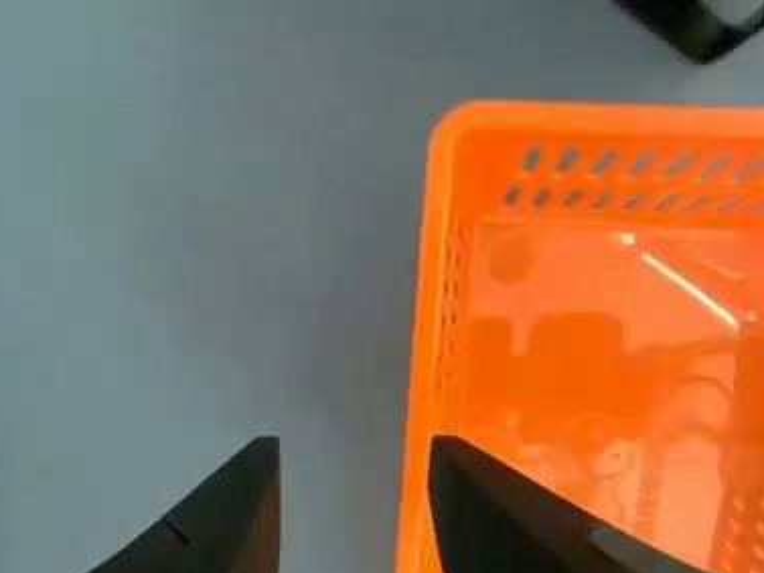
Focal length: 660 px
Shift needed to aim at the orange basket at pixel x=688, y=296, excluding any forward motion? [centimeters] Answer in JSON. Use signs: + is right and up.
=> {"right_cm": 8.6, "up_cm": 1.4}
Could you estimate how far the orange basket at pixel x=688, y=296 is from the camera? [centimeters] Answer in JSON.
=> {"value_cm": 16.7}
